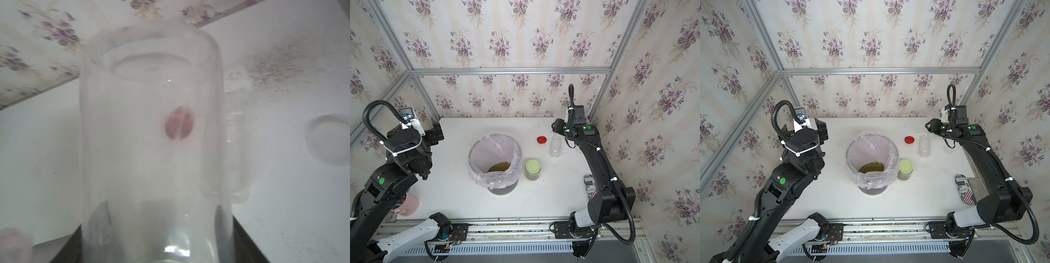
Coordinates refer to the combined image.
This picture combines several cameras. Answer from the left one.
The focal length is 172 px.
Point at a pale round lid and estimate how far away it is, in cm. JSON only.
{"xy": [333, 140], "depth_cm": 27.9}
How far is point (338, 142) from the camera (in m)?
0.276
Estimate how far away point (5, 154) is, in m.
0.610
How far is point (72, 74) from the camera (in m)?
0.599
